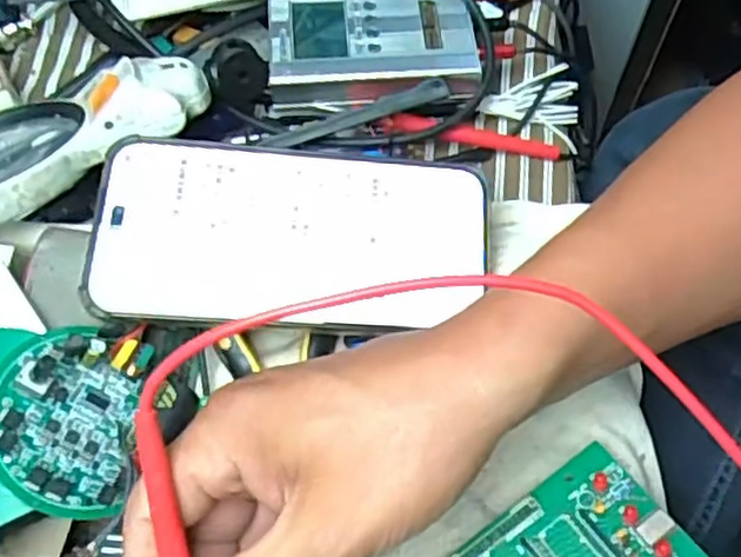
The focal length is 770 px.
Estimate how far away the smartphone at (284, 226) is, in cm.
32.3
